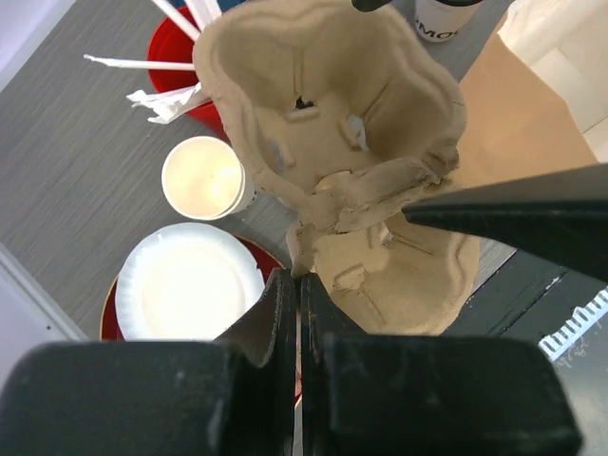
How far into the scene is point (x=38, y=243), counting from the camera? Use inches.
Around 22 inches.
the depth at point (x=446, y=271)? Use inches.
It's 7 inches away.
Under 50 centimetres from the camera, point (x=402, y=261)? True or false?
True.
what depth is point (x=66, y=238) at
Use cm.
55 centimetres.
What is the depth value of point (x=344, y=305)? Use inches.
Depth: 8 inches.
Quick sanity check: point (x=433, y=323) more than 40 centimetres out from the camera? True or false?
False.
